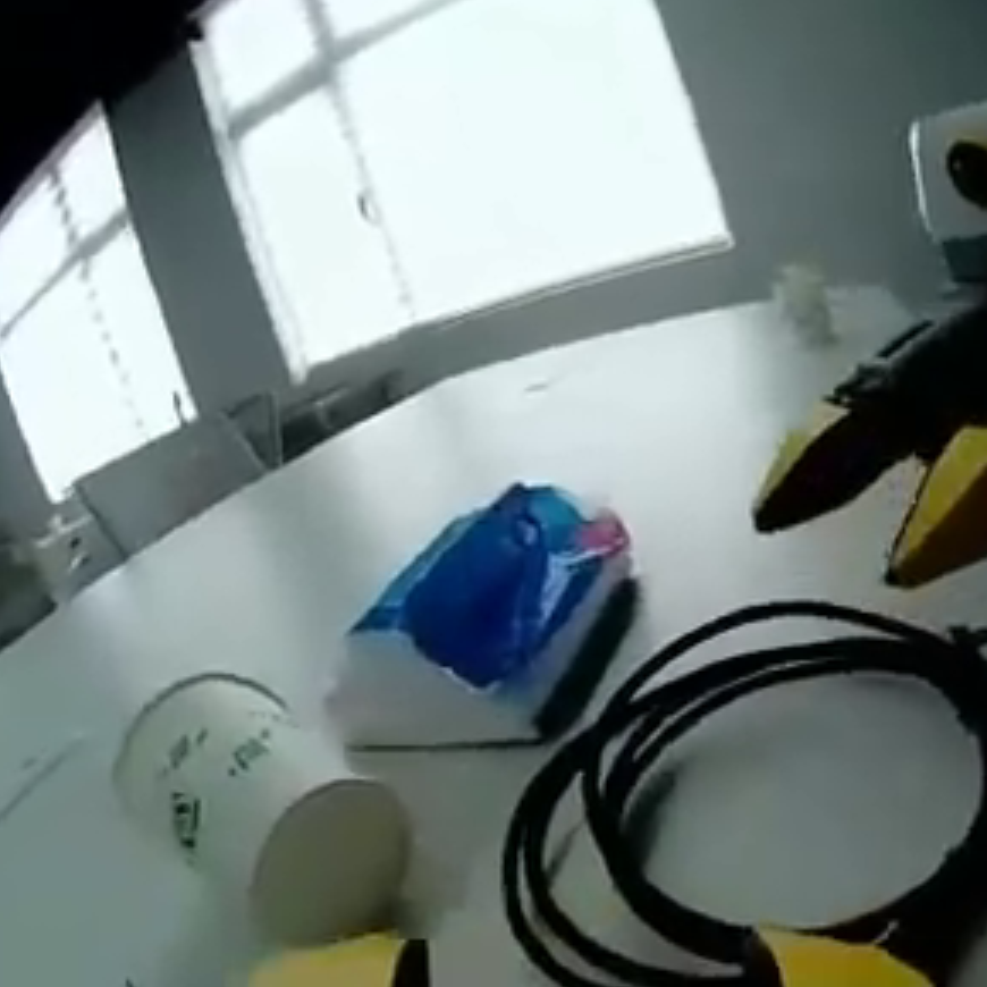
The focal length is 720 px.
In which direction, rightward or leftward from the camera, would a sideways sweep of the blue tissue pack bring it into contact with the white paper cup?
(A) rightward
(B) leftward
B
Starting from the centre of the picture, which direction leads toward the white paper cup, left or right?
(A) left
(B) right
A
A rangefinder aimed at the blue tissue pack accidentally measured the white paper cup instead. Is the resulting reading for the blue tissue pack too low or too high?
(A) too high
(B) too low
B
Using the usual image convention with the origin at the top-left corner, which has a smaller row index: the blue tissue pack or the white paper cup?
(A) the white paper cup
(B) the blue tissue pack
B
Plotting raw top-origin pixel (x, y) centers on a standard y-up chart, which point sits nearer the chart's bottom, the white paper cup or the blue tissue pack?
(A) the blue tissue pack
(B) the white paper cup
A
